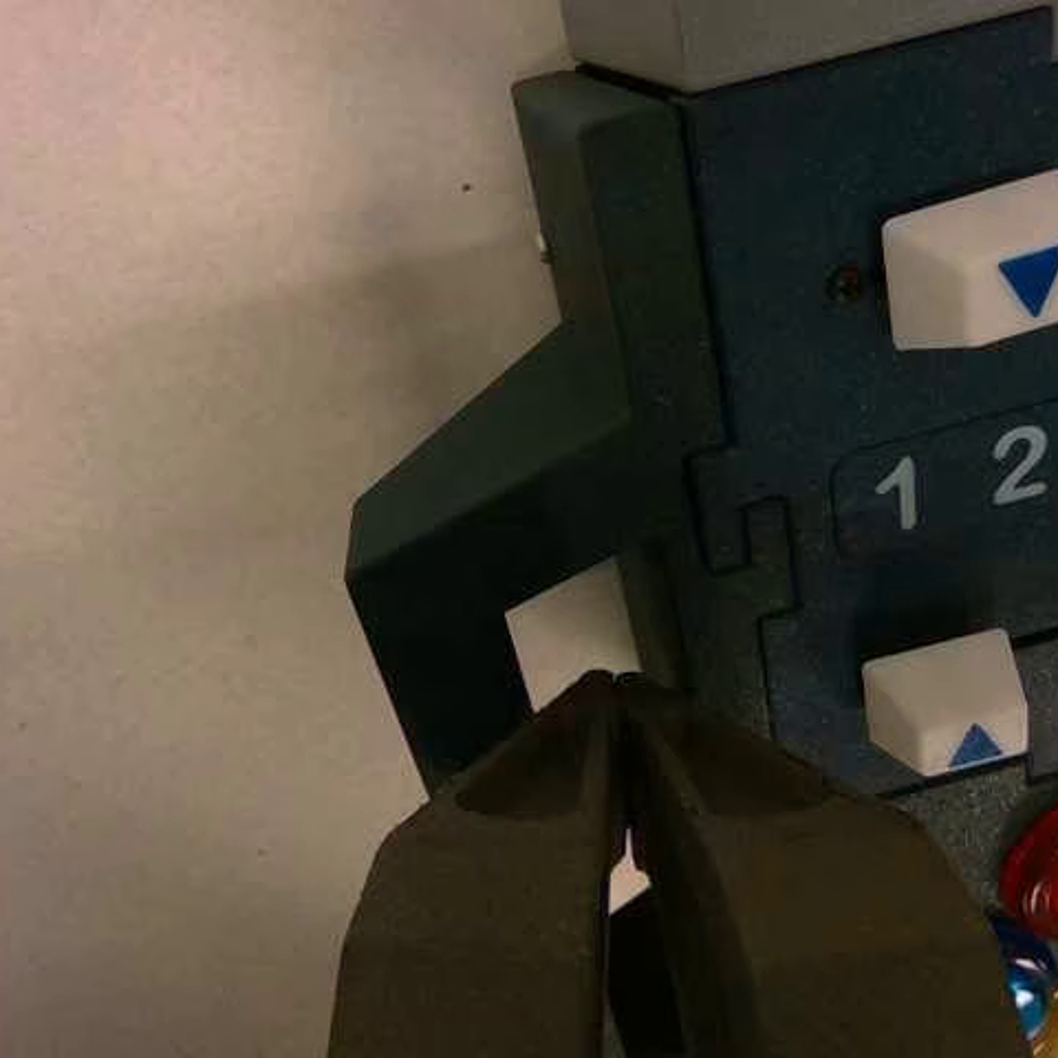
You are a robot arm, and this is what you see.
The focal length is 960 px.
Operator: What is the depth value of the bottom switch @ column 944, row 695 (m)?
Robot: about 0.116 metres
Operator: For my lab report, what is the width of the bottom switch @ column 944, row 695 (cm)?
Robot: about 1.9 centimetres
